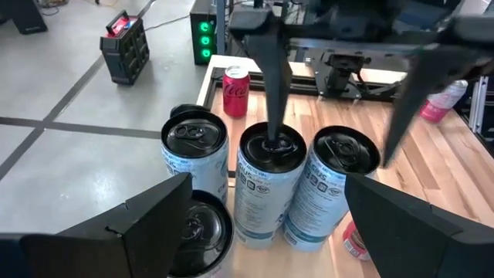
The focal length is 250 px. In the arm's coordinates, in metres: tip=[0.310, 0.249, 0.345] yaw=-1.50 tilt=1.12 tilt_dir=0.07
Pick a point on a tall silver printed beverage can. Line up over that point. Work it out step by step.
Tall silver printed beverage can: at (194, 136)
Spot straight below the gripper: below the image
Offset right in the image ≈ -0.054 m
Offset up in the image ≈ 0.082 m
Image right, in the arm's axes = (cos(yaw), sin(yaw)) = (cos(-1.50), sin(-1.50)) = (0.071, -0.997)
Image up, in the arm's axes = (-sin(yaw), cos(yaw)) = (0.997, 0.071)
Move = offset right * image right + offset up * image up = -0.054 * (0.071, -0.997) + 0.082 * (0.997, 0.071) = (0.078, 0.060) m
New position = tip + move = (0.310, 0.249) + (0.078, 0.060) = (0.388, 0.309) m
Distance to move = sqrt(0.078^2 + 0.060^2) = 0.098 m
Lined up before moving (within 0.02 m)? 0.098 >= 0.02, so no
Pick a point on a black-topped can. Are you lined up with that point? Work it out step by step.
Black-topped can: at (343, 151)
Spot straight below the gripper: below the image
Offset right in the image ≈ 0.067 m
Offset up in the image ≈ 0.072 m
Image right, in the arm's axes = (cos(yaw), sin(yaw)) = (cos(-1.50), sin(-1.50)) = (0.071, -0.997)
Image up, in the arm's axes = (-sin(yaw), cos(yaw)) = (0.997, 0.071)
Move = offset right * image right + offset up * image up = 0.067 * (0.071, -0.997) + 0.072 * (0.997, 0.071) = (0.077, -0.062) m
New position = tip + move = (0.310, 0.249) + (0.077, -0.062) = (0.387, 0.187) m
Distance to move = sqrt(0.077^2 + (-0.062)^2) = 0.099 m
Lined up (within 0.02 m)? 0.099 >= 0.02, so no
